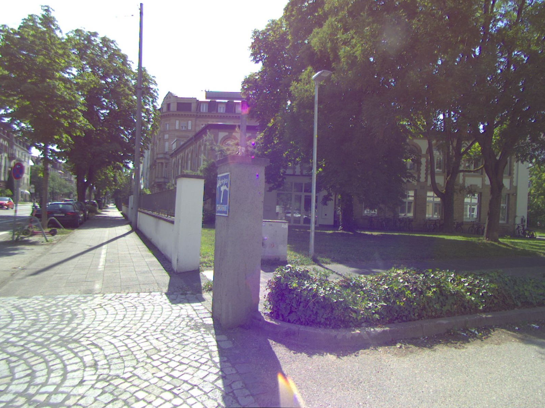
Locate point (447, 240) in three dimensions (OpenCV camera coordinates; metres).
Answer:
(7.32, 1.47, 14.28)

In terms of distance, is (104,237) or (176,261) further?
(104,237)

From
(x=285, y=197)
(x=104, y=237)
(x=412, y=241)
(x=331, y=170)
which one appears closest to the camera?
(x=104, y=237)

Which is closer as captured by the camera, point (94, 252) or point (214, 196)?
point (214, 196)

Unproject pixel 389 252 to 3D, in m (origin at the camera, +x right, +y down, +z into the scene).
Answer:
(3.49, 1.39, 10.14)

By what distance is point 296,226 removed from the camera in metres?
20.7

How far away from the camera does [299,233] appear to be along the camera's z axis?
1581 centimetres

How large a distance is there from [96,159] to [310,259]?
21874 millimetres

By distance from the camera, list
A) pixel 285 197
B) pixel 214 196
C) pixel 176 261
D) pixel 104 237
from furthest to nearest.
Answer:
pixel 285 197, pixel 104 237, pixel 176 261, pixel 214 196

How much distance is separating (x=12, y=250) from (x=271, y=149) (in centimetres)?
1409

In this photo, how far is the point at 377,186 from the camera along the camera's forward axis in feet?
48.3

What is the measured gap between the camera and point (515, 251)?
11971 millimetres

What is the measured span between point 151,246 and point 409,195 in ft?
77.9

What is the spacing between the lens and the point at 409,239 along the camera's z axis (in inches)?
570

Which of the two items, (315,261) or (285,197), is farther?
(285,197)

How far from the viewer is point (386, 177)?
644 inches

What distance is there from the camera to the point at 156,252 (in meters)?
9.10

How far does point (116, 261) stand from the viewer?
7.59m

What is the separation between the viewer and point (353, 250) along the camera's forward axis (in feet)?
33.6

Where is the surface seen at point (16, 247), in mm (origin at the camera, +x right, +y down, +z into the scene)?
(-7575, 1245, 9651)

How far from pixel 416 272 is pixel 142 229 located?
34.2ft

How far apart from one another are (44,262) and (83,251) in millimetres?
1902

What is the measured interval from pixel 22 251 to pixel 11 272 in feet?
11.8
